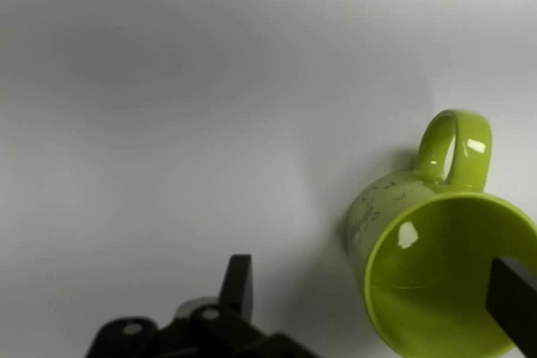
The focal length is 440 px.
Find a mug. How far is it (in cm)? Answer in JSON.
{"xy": [438, 274], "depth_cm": 29.0}
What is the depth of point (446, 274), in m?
0.287
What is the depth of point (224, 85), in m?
0.275
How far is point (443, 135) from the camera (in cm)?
24.1
